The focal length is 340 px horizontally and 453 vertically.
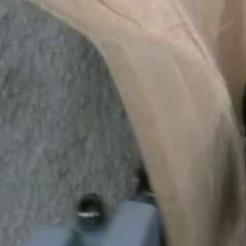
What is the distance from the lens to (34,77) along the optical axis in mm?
140

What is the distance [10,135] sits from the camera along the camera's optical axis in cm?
13.7

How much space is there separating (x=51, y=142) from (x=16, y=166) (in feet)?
0.044

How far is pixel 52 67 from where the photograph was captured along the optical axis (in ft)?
0.464

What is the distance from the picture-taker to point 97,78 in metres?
0.142

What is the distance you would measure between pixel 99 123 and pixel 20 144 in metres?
0.029

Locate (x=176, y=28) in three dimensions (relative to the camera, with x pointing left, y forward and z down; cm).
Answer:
(-1.9, 11.9, -2.5)

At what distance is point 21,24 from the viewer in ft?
0.471

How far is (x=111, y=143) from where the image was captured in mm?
138

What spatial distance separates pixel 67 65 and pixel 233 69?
6.6cm

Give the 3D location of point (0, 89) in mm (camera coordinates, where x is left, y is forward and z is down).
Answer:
(45, 139, -10)

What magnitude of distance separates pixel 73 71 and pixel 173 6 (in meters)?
0.046

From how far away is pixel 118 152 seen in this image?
0.454 ft

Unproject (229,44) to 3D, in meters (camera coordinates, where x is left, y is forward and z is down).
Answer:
(-0.041, 0.128, -0.023)

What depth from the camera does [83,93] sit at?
14.1cm

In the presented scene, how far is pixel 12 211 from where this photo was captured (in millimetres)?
134
